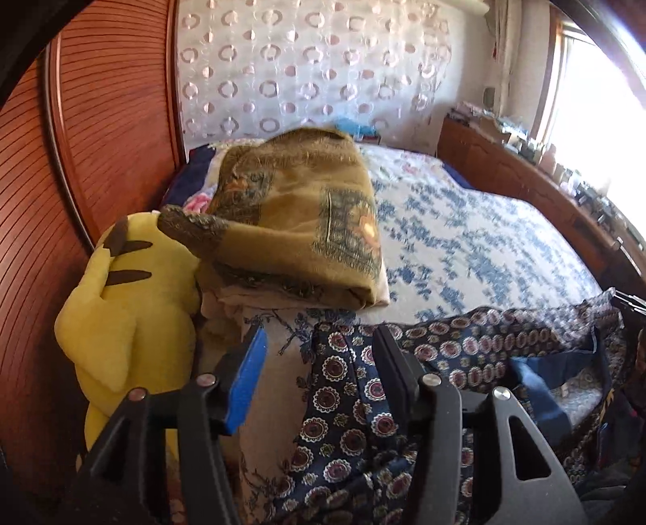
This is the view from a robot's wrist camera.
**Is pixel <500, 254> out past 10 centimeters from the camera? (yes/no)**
yes

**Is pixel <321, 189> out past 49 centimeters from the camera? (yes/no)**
no

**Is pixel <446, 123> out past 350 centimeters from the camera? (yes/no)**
no

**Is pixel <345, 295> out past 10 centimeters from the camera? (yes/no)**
yes

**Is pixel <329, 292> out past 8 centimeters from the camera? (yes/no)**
yes

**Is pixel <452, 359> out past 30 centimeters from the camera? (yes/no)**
no

